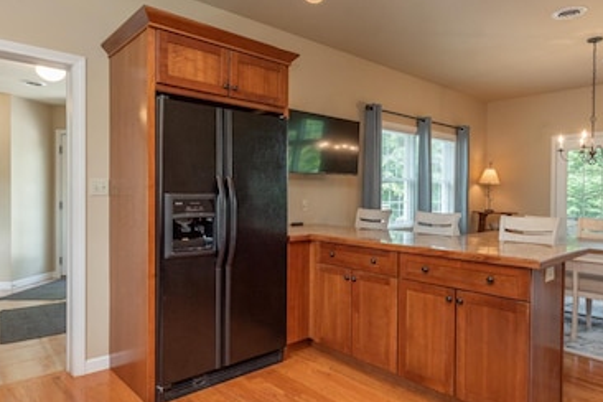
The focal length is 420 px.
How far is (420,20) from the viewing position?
11.9 feet

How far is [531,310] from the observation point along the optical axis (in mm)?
1981

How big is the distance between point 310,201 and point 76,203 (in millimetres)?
2165

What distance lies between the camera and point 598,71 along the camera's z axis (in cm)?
485

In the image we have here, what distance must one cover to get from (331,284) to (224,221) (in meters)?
0.94

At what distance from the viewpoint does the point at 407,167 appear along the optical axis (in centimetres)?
549

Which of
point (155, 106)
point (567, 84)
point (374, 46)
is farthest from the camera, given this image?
point (567, 84)

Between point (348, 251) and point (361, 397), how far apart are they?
940mm

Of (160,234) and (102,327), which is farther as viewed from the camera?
(102,327)

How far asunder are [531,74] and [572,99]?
1153 millimetres

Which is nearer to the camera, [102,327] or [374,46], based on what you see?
[102,327]

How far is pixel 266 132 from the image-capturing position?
289 cm

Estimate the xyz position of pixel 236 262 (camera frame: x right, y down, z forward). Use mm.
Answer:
(-413, 405, 2792)

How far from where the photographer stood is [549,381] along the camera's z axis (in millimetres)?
2165

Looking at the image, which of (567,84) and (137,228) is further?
(567,84)

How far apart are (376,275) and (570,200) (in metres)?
4.57

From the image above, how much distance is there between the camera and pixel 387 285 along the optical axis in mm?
2668

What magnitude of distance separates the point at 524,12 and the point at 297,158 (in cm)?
232

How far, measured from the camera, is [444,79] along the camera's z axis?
5473mm

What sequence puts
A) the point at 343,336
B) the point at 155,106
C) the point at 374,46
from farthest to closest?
the point at 374,46, the point at 343,336, the point at 155,106

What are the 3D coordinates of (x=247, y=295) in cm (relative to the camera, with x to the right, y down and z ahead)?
(-35, 64, 286)

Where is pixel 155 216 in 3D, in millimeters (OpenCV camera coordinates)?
(-832, 89, 2496)

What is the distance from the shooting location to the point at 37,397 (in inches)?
104
